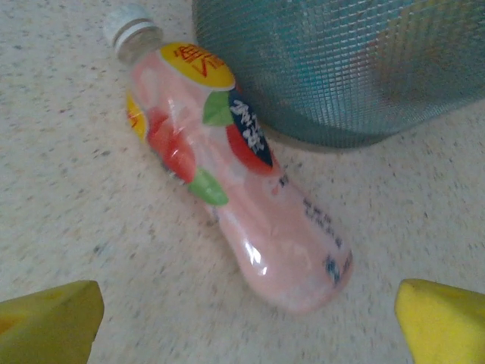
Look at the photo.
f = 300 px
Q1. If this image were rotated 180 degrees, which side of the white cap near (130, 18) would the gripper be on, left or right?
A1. Left

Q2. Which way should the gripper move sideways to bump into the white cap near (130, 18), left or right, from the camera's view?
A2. Left

